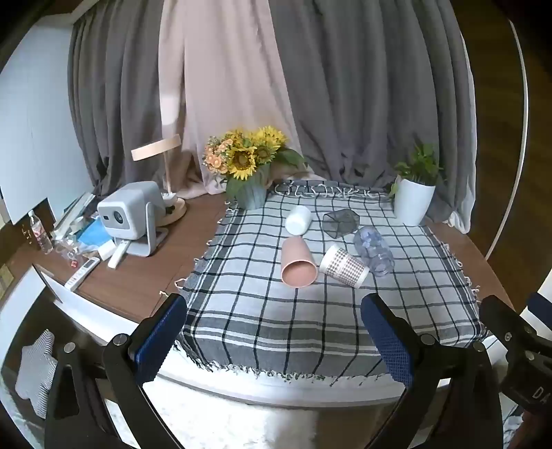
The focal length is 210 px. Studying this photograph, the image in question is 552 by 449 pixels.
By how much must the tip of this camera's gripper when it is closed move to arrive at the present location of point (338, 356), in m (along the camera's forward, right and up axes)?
(0.184, 0.114, -0.179)

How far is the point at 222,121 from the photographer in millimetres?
661

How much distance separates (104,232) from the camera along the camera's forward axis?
0.61 m

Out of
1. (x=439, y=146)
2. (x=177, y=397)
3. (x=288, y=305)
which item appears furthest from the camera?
(x=177, y=397)

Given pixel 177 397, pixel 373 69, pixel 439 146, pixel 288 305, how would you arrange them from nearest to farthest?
pixel 288 305 < pixel 373 69 < pixel 439 146 < pixel 177 397

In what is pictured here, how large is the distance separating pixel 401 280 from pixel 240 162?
51.5 cm

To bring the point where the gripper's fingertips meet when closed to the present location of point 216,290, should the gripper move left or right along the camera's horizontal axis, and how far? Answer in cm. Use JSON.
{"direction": "left", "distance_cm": 12.1}

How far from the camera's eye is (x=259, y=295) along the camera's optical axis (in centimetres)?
42.0

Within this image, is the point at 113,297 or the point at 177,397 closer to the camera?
the point at 113,297

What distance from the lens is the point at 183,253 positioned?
0.55 m

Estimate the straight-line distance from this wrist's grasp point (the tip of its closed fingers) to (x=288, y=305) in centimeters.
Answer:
28.6

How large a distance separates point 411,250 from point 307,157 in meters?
0.52

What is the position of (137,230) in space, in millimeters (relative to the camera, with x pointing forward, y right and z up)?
(472, -356, 11)

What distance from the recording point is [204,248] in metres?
0.56

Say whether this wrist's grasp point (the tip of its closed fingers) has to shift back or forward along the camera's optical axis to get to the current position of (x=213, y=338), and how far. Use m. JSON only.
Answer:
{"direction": "forward", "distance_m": 0.208}

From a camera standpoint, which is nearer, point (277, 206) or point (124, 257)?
point (124, 257)

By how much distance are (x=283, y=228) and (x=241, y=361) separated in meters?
0.38

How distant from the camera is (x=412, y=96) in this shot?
0.48 metres

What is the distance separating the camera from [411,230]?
581mm

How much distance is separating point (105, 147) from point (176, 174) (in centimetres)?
43.7

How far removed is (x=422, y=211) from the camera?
1.877ft

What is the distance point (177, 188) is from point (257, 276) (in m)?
0.61

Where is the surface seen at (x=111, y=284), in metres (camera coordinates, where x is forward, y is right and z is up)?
(0.442, -0.439, -0.135)

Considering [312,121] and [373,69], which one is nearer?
[373,69]

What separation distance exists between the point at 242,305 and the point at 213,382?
1.185ft

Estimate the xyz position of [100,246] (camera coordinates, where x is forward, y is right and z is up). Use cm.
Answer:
(55.3, -59.9, -4.0)

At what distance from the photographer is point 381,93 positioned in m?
0.49
